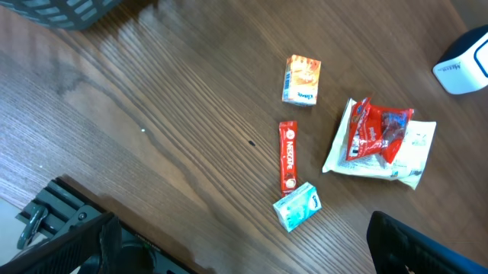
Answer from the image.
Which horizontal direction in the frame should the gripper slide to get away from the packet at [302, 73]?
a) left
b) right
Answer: a) left
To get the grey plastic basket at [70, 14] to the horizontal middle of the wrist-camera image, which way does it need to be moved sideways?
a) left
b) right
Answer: b) right
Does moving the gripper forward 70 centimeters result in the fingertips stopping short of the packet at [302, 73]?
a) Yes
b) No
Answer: b) No
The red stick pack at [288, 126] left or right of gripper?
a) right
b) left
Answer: a) right
